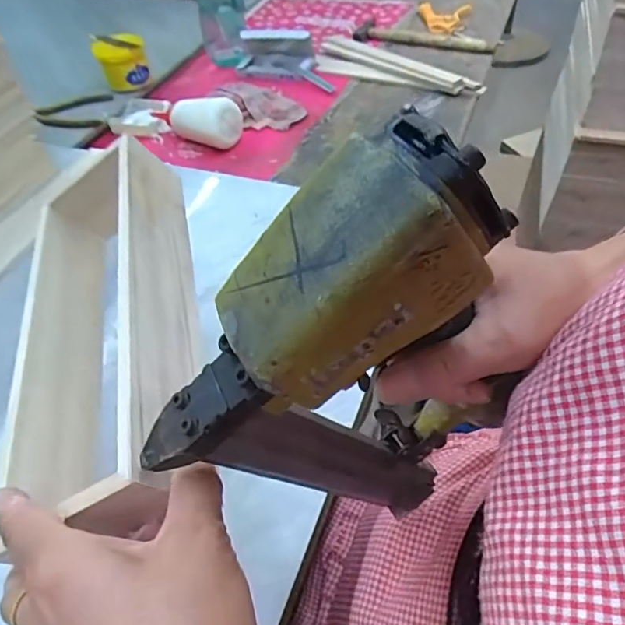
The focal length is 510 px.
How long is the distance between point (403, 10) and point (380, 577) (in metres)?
1.074

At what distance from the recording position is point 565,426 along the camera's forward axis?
173 millimetres

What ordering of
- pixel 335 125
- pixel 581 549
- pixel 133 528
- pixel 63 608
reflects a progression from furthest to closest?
pixel 335 125, pixel 133 528, pixel 63 608, pixel 581 549

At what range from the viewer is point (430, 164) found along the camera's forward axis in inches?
6.27

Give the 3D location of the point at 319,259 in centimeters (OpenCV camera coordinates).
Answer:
(0.2, -1.7, 16.7)

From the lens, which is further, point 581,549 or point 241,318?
point 241,318

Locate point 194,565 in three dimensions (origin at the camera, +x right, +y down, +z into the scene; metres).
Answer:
(-0.042, 0.089, 0.178)

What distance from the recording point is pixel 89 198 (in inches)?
16.20

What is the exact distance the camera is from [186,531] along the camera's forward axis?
0.632 ft

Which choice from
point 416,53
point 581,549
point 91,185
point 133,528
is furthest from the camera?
point 416,53

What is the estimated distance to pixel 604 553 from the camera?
142mm

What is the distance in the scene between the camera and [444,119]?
0.728 m

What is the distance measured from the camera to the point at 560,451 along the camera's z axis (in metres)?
0.171

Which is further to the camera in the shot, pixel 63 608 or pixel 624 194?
pixel 624 194

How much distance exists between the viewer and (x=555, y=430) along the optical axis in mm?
175

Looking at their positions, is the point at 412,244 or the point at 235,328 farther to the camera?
the point at 235,328

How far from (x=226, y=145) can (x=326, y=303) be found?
2.054 ft

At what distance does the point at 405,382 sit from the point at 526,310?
59 mm

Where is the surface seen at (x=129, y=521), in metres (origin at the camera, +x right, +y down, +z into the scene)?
(-0.089, 0.101, 0.246)

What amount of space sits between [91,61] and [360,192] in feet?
3.055

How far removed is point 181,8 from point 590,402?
4.443ft

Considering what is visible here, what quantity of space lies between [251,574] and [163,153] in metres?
0.603

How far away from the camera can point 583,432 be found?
0.546 ft
